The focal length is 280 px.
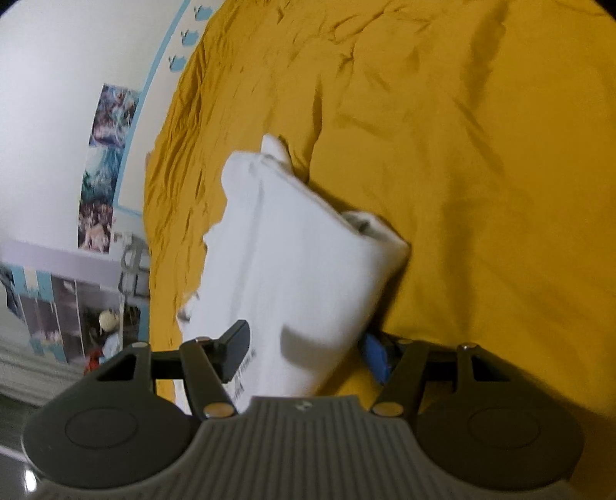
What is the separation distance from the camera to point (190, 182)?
1.037 meters

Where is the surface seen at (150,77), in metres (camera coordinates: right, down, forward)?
(-0.887, -1.068, 1.277)

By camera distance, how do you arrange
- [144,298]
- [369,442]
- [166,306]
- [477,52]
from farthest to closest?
[144,298] > [166,306] > [477,52] > [369,442]

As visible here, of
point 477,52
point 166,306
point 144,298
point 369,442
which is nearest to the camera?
point 369,442

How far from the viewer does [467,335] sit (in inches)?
4.10

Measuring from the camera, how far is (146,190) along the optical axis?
144.0cm

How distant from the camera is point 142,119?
1435 millimetres

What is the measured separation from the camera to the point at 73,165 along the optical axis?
148.0cm

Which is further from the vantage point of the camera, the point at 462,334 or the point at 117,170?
the point at 117,170

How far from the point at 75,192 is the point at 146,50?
113.3 cm

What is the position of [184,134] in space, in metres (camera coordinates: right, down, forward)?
(-0.563, -0.599, 1.212)

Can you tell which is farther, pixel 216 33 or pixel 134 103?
pixel 134 103

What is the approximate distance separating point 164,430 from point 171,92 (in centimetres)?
183.2

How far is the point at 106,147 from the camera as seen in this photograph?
149.6 centimetres

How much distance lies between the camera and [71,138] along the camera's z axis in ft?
4.450

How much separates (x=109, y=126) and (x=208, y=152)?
1.238 meters

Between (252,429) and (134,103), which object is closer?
(252,429)

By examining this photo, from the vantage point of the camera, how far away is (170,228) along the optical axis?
1.250 m

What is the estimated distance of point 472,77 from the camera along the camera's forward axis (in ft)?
0.301

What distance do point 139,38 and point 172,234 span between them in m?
1.226

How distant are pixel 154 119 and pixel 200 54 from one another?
1.863 feet

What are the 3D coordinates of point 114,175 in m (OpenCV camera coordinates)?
(-1.291, -0.583, 1.635)

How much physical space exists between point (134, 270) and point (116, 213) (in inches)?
19.33
